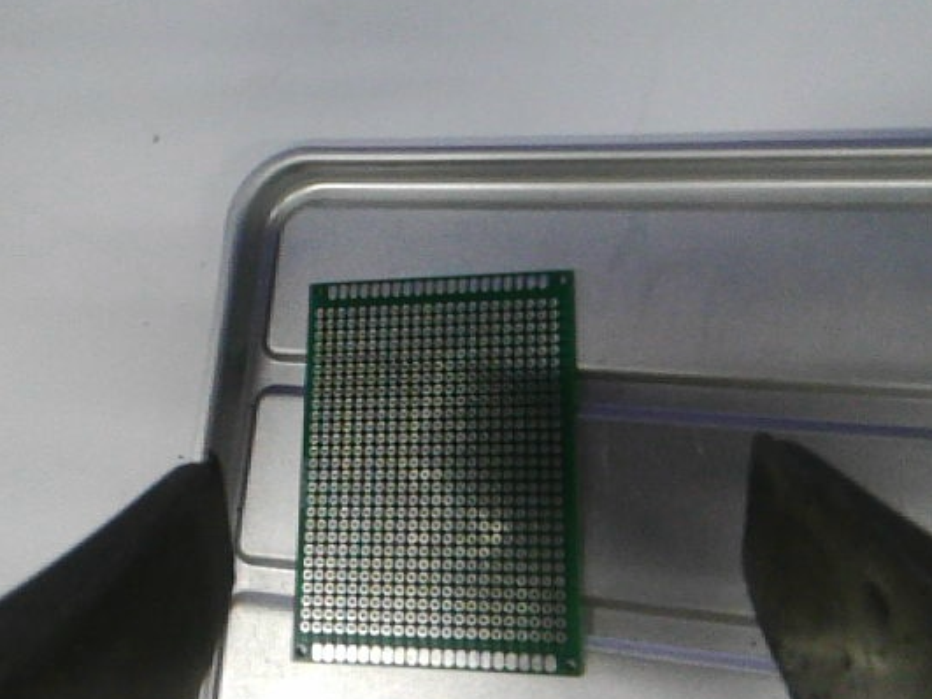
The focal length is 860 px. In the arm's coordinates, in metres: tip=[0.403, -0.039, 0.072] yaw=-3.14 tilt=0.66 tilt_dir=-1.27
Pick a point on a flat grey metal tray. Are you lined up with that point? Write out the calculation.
Flat grey metal tray: pixel (615, 171)
Spot straight below the gripper: (560, 515)
Error right in the picture ≈ 0.015 m
Error up in the picture ≈ 0.072 m
Picture right, in the arm's axes = (cos(yaw), sin(yaw)) = (cos(-3.14), sin(-3.14)) = (-1.000, -0.002)
Picture up, in the arm's axes = (-sin(yaw), cos(yaw)) = (0.002, -1.000)
Move = error right * picture right + error up * picture up = 0.015 * (-1.000, -0.002) + 0.072 * (0.002, -1.000) = (-0.015, -0.072) m
Goal = tip + move = (0.403, -0.039) + (-0.015, -0.072) = (0.388, -0.111) m
Length of the move = sqrt((-0.015)^2 + (-0.072)^2) = 0.074 m
Lined up (within 0.02 m)? 0.074 >= 0.02, so no
